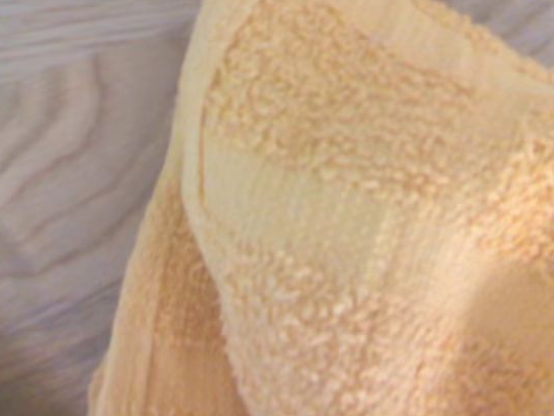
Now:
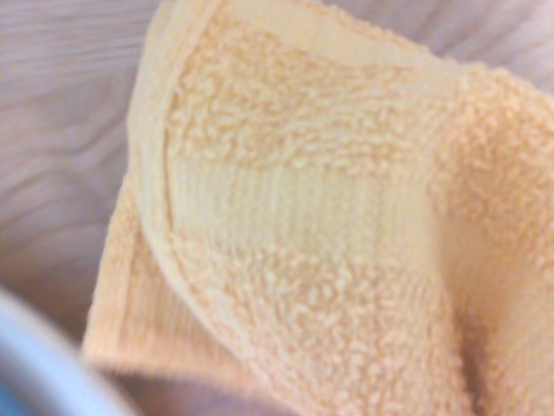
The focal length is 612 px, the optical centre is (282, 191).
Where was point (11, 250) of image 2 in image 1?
out of view
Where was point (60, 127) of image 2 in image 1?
out of view
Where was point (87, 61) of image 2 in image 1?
out of view
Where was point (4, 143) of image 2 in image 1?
out of view
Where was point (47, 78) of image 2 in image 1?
out of view
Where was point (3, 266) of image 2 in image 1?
out of view
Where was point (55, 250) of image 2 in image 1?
out of view
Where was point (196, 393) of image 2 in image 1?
out of view
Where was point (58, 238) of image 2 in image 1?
out of view
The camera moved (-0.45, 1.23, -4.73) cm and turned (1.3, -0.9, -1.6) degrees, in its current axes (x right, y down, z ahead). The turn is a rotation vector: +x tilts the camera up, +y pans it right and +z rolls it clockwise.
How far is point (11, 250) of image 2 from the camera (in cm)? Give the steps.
Same point in image 1: out of view, so can't triangulate
Estimated depth ≈ 20.1 cm
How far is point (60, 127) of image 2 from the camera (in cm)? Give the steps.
Same point in image 1: out of view, so can't triangulate
Estimated depth ≈ 19.4 cm
